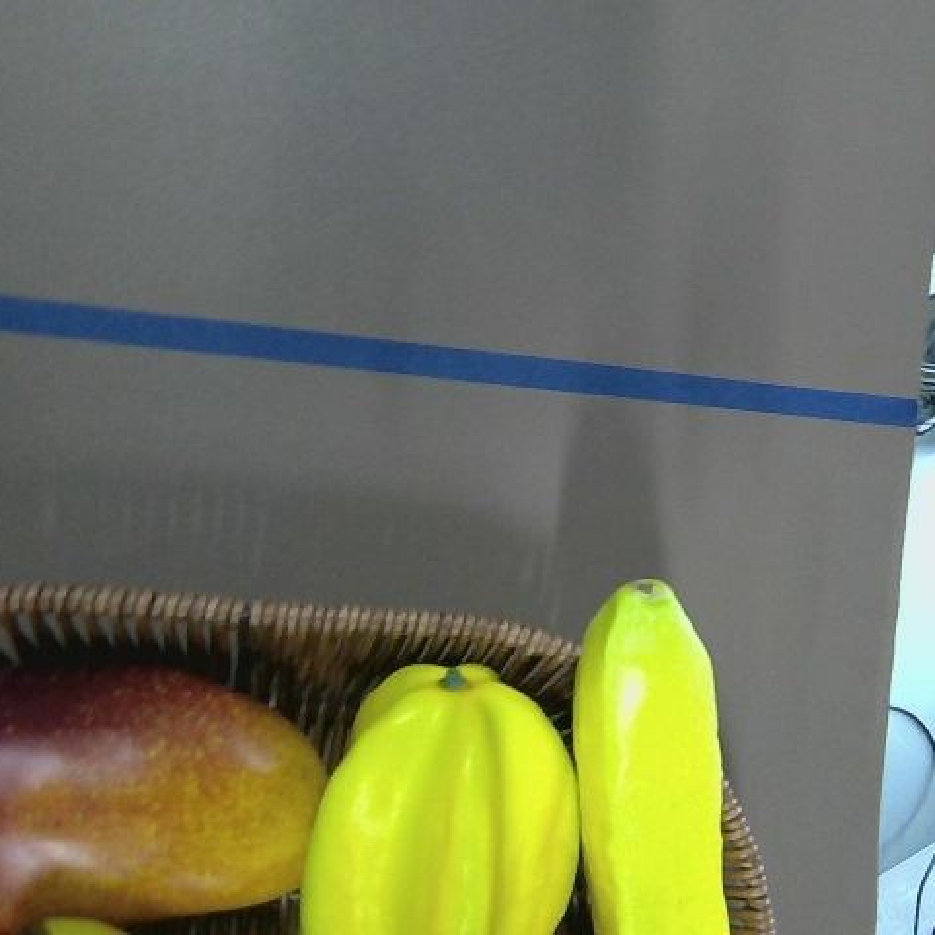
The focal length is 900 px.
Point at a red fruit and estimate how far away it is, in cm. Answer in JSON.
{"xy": [82, 797], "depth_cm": 20.4}
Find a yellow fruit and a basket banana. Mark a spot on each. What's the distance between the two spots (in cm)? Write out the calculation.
Yellow fruit: at (443, 809), depth ≈ 21.1 cm
Basket banana: at (649, 760), depth ≈ 21.6 cm
Difference in the image plane ≈ 5.0 cm
Depth difference = 21.6 − 21.1 = 0.5 cm
Total distance = √(difference in the image plane² + depth difference²) = √(5.0² + 0.5²) = 5.0 cm
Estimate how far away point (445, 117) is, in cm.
28.4
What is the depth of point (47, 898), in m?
0.20
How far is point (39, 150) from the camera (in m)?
0.26
